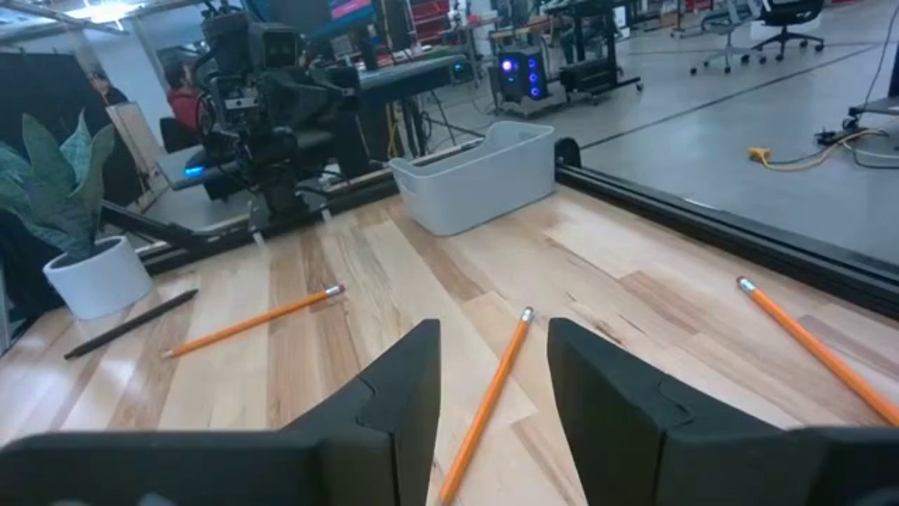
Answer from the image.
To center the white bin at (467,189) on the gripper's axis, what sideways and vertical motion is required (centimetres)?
0.6 cm right; 6.0 cm down

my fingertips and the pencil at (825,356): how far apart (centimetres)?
27.2 cm

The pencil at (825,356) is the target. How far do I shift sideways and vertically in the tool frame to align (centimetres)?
21.4 cm right; 9.7 cm down

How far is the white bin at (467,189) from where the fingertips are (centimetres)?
43.6 cm

